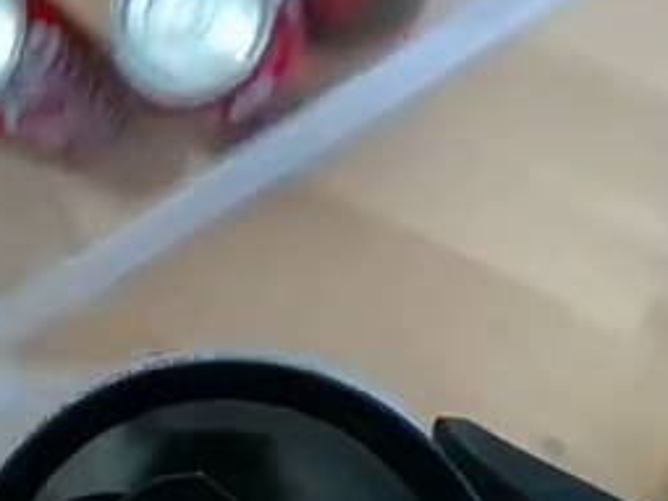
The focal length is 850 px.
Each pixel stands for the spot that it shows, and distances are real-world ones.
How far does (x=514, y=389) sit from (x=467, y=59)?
5.69 inches

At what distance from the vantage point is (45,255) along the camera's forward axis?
0.406 m

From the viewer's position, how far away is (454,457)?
98 mm

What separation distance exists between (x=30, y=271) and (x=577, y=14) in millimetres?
272

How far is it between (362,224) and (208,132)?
0.275 ft

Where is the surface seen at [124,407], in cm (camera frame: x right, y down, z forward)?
(-2.1, 1.6, 8.2)

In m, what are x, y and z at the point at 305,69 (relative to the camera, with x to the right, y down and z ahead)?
(-0.015, -0.082, 0.400)

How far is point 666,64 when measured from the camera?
0.389 m

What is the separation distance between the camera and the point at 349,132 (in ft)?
1.304

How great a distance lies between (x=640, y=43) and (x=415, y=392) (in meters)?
0.171

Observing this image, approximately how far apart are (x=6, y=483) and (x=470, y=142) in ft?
1.098

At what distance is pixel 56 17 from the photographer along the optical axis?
11.70 inches

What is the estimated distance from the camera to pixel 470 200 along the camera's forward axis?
0.392 metres

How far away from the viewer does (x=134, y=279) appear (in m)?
0.402

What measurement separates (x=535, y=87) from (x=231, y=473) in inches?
13.27

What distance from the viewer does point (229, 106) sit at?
29.3cm

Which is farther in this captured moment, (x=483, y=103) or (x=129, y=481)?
(x=483, y=103)

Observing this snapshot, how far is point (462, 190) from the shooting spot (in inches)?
15.47

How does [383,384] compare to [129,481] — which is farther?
[383,384]

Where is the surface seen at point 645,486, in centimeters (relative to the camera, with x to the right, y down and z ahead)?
(12.7, 10.0, 38.2)
